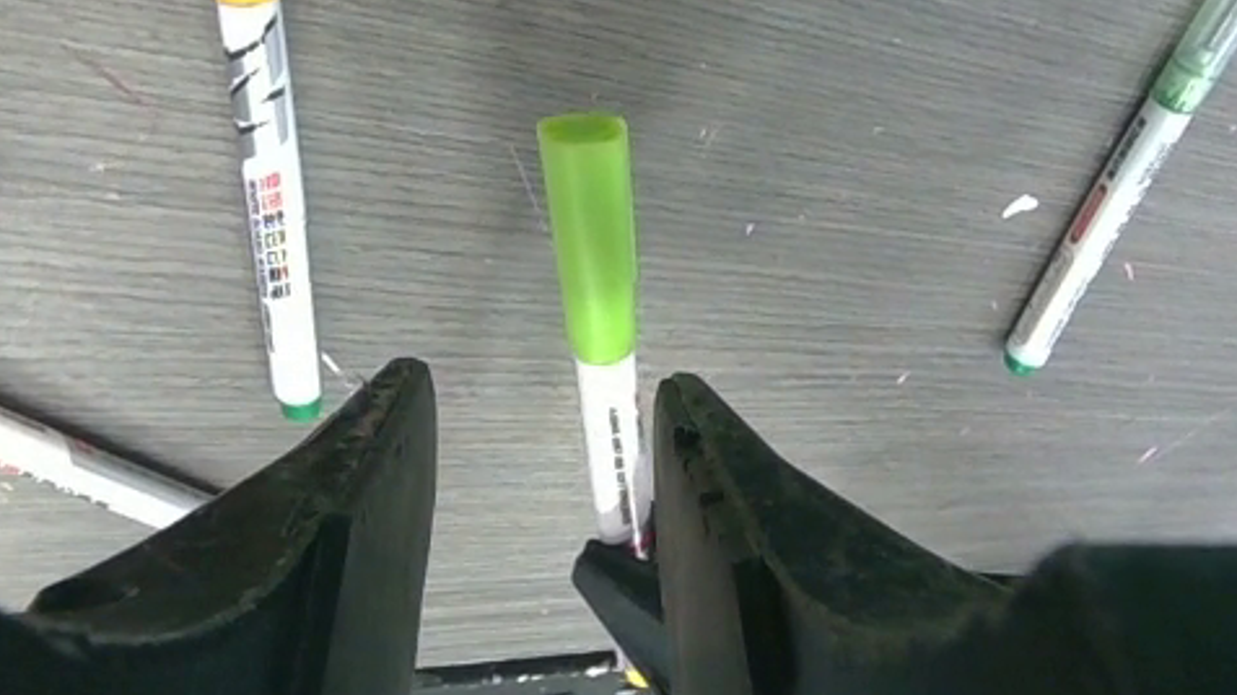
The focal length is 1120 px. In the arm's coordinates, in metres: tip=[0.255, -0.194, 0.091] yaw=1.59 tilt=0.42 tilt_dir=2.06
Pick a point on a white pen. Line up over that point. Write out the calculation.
White pen: pixel (1225, 19)
Spot straight below the gripper: (384, 93)
Error right in the image ≈ 0.199 m
Error up in the image ≈ -0.017 m, after correcting for the viewing angle (in raw pixels, the point is above the landing spot)
Image right, in the arm's axes = (cos(yaw), sin(yaw)) = (cos(1.59), sin(1.59)) = (-0.019, 1.000)
Image up, in the arm's axes = (-sin(yaw), cos(yaw)) = (-1.000, -0.019)
Move = error right × image right + error up × image up = 0.199 × (-0.019, 1.000) + (-0.017) × (-1.000, -0.019) = (0.013, 0.199) m
Target = tip + move = (0.255, -0.194) + (0.013, 0.199) = (0.268, 0.005) m
Length of the move = √(0.013² + 0.199²) = 0.199 m
Lined up before moving (within 0.02 m)? 0.199 ≥ 0.02, so no
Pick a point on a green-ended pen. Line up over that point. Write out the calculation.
Green-ended pen: pixel (584, 138)
Spot straight below the gripper: (384, 93)
Error right in the image ≈ 0.012 m
Error up in the image ≈ 0.026 m, after correcting for the viewing angle (in raw pixels, the point is below the landing spot)
Image right, in the arm's axes = (cos(yaw), sin(yaw)) = (cos(1.59), sin(1.59)) = (-0.019, 1.000)
Image up, in the arm's axes = (-sin(yaw), cos(yaw)) = (-1.000, -0.019)
Move = error right × image right + error up × image up = 0.012 × (-0.019, 1.000) + 0.026 × (-1.000, -0.019) = (-0.026, 0.012) m
Target = tip + move = (0.255, -0.194) + (-0.026, 0.012) = (0.229, -0.182) m
Length of the move = √((-0.026)² + 0.012²) = 0.029 m
Lined up before moving (within 0.02 m)? 0.029 ≥ 0.02, so no
